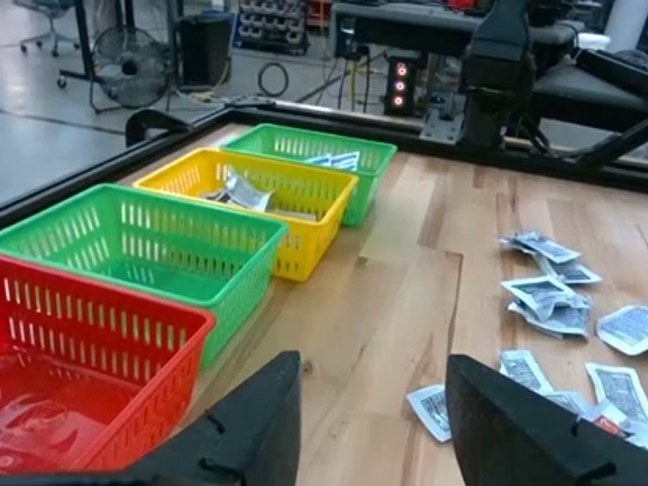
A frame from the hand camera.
**Which way is the red basket at pixel (13, 368), left or right of the gripper jaws?**
left

**Would you say the yellow basket at pixel (313, 189) is less than 22 inches from the gripper's fingertips? Answer yes or no.**
yes

